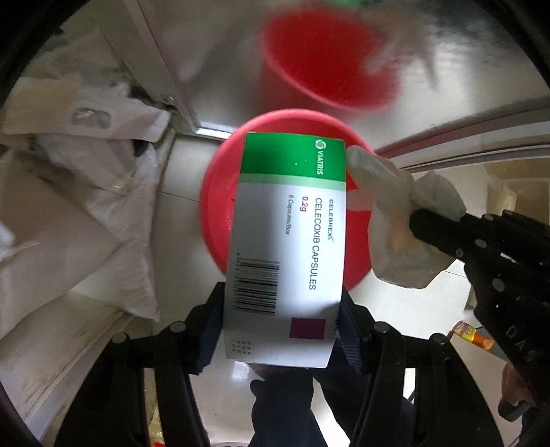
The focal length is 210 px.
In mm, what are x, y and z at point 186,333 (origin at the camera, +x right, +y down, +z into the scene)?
(-34, 39, 68)

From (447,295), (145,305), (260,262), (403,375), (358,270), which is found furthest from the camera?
(447,295)

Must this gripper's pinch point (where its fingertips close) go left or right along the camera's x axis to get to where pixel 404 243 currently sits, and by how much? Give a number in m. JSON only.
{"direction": "right", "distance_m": 0.071}

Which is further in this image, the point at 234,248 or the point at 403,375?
the point at 234,248

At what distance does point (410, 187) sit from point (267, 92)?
0.546 ft

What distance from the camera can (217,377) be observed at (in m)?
0.408

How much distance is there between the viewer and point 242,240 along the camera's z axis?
86mm

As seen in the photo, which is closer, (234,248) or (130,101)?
(234,248)

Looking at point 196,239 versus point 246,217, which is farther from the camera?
point 196,239

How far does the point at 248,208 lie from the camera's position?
0.088 m

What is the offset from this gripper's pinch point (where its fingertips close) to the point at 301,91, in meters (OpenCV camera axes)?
(0.024, -0.171, 0.043)

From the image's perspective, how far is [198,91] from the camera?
0.187 m

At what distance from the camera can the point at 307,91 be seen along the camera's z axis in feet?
0.564

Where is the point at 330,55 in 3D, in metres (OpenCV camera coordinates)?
(0.040, -0.129, 0.111)

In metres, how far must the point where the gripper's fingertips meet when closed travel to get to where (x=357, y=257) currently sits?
0.158

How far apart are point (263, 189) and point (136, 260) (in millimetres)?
291

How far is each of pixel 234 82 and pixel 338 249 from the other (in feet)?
0.610

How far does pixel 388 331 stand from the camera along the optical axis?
6.1 centimetres

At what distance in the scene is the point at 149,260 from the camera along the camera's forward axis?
0.331 metres

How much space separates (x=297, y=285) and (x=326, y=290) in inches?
0.54

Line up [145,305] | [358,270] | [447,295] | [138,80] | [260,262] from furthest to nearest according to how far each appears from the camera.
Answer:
[447,295], [145,305], [358,270], [138,80], [260,262]

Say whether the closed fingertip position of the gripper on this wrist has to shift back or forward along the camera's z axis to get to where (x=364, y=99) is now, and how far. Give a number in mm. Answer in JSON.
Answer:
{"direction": "forward", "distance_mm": 26}

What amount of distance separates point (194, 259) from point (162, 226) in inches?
3.44

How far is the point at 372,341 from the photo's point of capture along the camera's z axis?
0.062m

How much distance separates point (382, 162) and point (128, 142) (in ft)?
0.902

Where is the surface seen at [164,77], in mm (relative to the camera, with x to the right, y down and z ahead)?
(-115, -155, 149)

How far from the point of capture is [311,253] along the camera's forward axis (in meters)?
0.088
